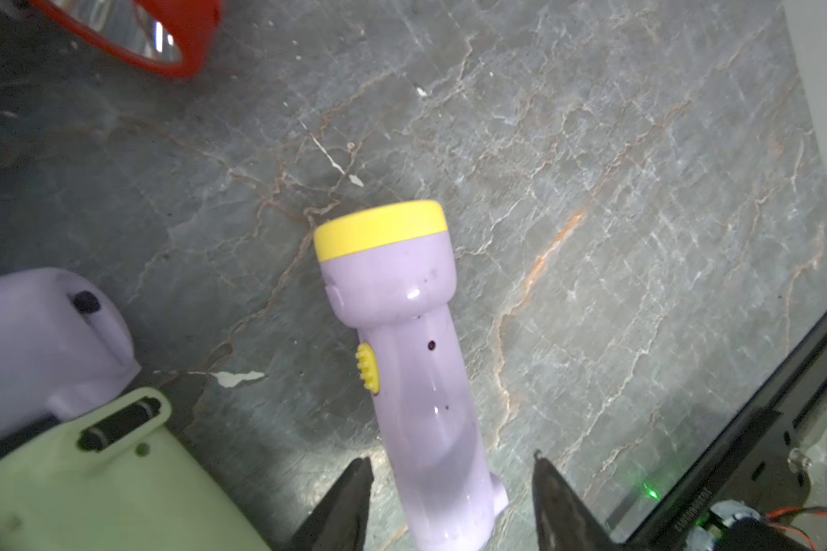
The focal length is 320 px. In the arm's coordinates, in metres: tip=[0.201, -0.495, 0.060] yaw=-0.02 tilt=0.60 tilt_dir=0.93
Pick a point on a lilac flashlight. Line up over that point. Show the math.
Lilac flashlight: pixel (403, 346)
Going straight down, the gripper lands at: (434, 444)
Gap right in the image: about -0.012 m
Gap up in the image: about 0.033 m
Image right, in the arm's axes = (cos(yaw), sin(yaw)) = (cos(-0.02), sin(-0.02)) = (1.000, -0.020)
Image up, in the arm's axes = (-sin(yaw), cos(yaw)) = (0.020, 1.000)
Move = gap right * image right + gap up * image up = -0.012 * (1.000, -0.020) + 0.033 * (0.020, 1.000) = (-0.011, 0.033) m
Target = tip + move = (0.201, -0.495) + (-0.011, 0.033) = (0.190, -0.462) m
Length of the move = sqrt((-0.011)^2 + 0.033^2) = 0.035 m
Lined up to begin with (within 0.02 m)? 0.035 >= 0.02, so no
